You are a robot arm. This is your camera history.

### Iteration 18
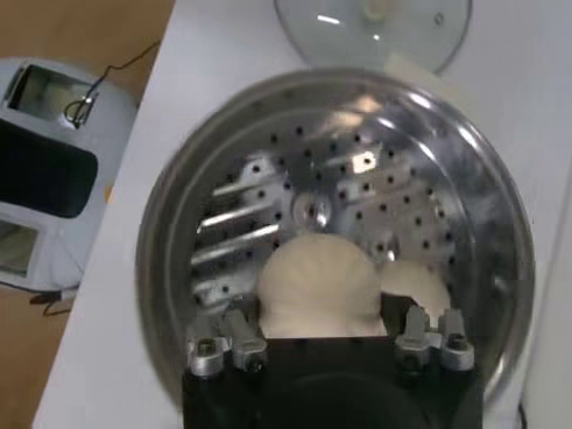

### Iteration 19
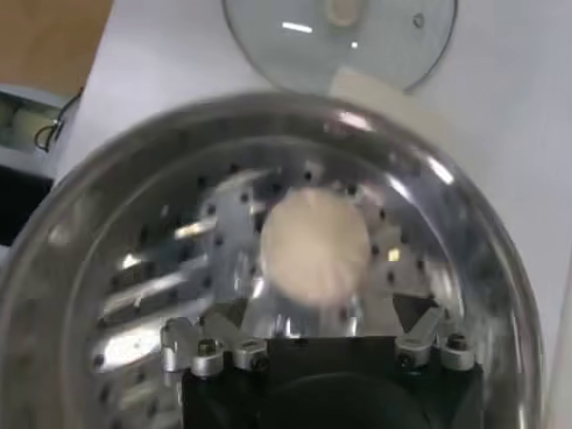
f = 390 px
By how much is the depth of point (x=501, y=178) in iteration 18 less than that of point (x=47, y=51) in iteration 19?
91.0 centimeters
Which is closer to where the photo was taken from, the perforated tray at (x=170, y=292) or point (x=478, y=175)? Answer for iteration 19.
The perforated tray at (x=170, y=292)
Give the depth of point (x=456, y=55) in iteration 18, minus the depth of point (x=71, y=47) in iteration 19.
-66.1 centimeters
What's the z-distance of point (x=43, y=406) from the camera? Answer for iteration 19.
23.7 centimeters
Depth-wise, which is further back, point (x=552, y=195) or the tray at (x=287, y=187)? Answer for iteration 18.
Point (x=552, y=195)
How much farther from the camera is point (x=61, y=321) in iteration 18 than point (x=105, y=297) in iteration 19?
90.1 centimeters
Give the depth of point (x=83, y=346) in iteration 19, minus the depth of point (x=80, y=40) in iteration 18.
-98.2 centimeters
